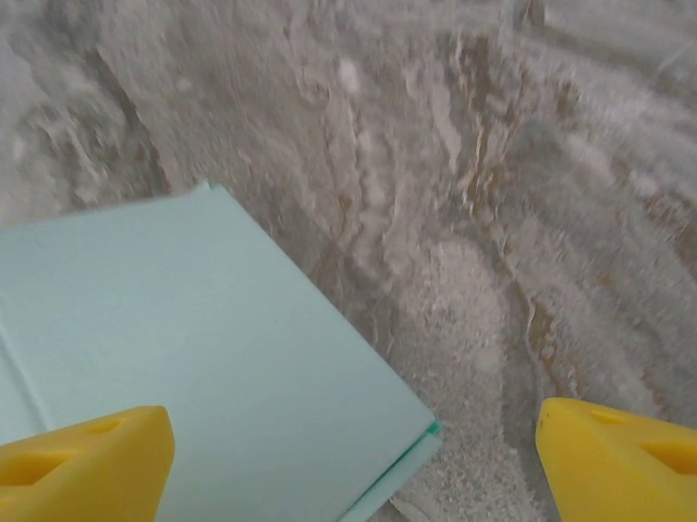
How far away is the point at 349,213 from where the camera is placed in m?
0.239

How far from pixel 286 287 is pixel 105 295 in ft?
0.228

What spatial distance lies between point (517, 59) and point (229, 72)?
0.194 metres

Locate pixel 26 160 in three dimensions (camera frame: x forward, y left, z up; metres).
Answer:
(0.275, 0.211, 0.066)

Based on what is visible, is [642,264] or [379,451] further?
[642,264]

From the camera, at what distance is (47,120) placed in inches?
11.34

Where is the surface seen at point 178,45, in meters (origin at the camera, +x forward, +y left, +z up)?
(0.308, 0.126, 0.159)

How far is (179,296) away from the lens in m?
0.168

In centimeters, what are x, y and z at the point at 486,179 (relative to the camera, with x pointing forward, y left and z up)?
(24.1, -7.7, 4.6)

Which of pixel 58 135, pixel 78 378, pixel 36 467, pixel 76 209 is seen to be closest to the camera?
pixel 36 467

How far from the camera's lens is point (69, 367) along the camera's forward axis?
0.143 metres

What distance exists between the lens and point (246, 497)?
13.1 centimetres

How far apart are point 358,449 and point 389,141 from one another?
0.178m

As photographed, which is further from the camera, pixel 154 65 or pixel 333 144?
pixel 154 65

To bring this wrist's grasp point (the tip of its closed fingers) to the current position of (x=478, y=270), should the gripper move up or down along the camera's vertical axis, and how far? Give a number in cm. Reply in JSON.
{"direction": "up", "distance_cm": 3.1}

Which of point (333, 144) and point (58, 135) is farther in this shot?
point (58, 135)

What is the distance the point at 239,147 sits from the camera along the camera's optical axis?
0.265 meters

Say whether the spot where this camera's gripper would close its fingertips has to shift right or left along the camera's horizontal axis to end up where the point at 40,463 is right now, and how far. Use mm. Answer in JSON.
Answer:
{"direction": "left", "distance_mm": 54}

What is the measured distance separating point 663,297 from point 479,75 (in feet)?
0.552

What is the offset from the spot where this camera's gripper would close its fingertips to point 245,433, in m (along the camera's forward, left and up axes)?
(0.048, 0.036, -0.022)

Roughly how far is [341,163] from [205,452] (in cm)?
17.3

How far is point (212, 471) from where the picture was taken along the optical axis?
13.4cm

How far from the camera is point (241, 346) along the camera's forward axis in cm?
15.9

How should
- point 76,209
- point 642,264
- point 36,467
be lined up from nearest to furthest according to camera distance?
1. point 36,467
2. point 642,264
3. point 76,209

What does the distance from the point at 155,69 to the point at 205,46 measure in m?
0.039

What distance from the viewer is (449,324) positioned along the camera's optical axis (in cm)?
20.9

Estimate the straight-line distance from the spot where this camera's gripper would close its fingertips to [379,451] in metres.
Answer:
0.061
